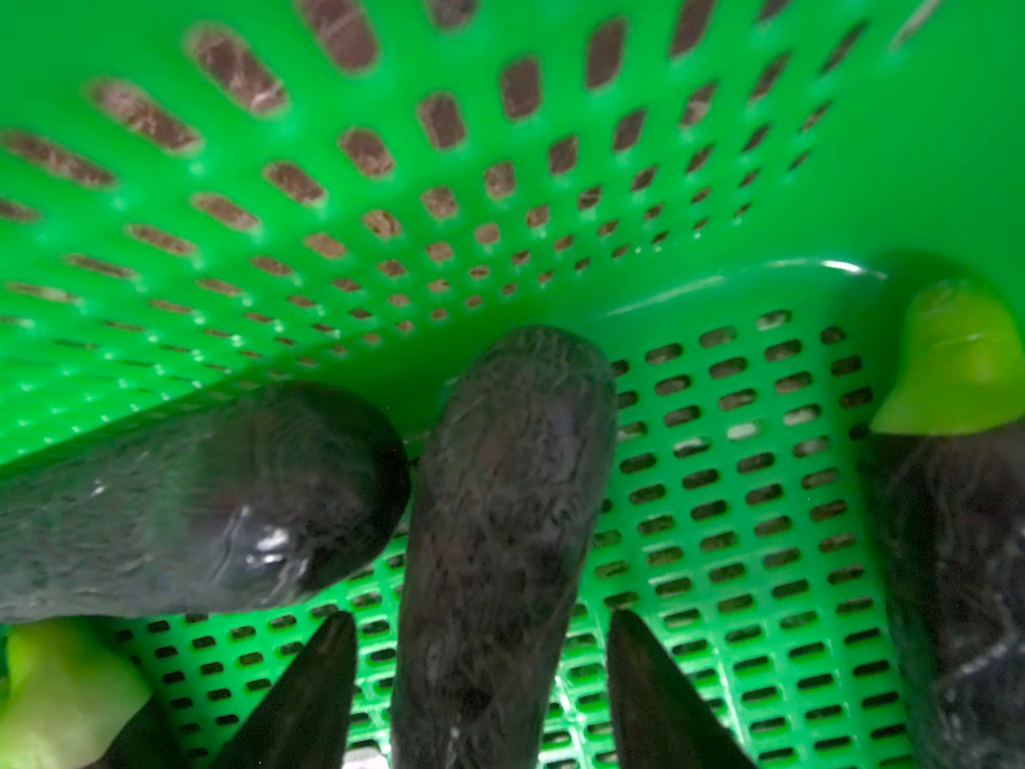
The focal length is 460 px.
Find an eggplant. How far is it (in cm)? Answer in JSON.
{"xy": [224, 510], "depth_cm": 7.9}
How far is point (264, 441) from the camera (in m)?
0.080
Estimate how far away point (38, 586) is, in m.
0.093
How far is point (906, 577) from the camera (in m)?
0.084
